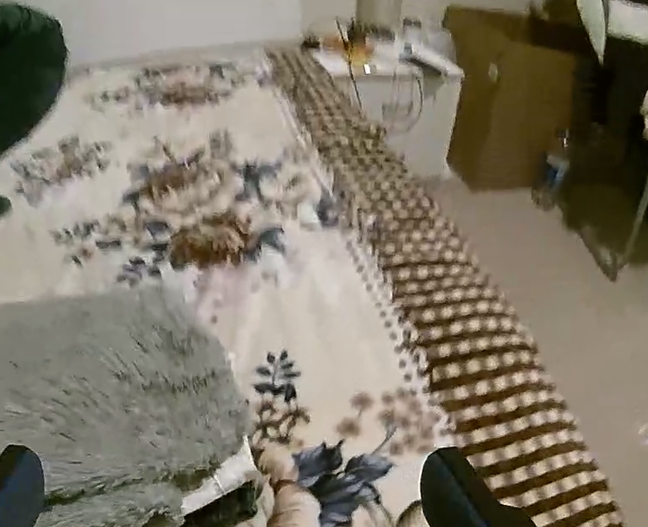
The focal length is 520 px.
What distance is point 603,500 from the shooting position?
1.709 ft

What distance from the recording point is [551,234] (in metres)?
1.739

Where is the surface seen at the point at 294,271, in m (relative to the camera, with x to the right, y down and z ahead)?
(-0.043, 0.012, 0.761)

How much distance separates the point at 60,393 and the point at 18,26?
4.024ft

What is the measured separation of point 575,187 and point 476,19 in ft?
2.339

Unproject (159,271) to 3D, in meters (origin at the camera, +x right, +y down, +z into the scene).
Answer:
(-0.241, 0.010, 0.743)

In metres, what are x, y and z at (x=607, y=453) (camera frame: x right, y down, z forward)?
(0.725, 0.441, 1.105)

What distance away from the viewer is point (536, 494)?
523mm

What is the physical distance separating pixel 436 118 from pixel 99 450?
1.522 metres

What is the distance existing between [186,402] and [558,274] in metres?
1.449

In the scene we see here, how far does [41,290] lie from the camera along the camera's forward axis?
69.7cm

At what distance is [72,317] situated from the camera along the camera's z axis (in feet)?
1.571

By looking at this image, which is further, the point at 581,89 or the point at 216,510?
the point at 581,89

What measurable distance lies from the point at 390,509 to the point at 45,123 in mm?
1108

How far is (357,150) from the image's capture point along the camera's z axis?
3.407 feet

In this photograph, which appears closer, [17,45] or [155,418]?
[155,418]

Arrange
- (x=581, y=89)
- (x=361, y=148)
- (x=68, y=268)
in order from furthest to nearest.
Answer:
(x=581, y=89)
(x=361, y=148)
(x=68, y=268)

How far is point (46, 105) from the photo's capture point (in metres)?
1.147

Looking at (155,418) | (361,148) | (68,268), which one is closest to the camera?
(155,418)

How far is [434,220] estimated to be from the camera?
34.73 inches

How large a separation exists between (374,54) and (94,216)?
3.595ft

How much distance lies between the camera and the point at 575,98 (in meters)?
1.619

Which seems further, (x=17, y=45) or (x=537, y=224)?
(x=537, y=224)
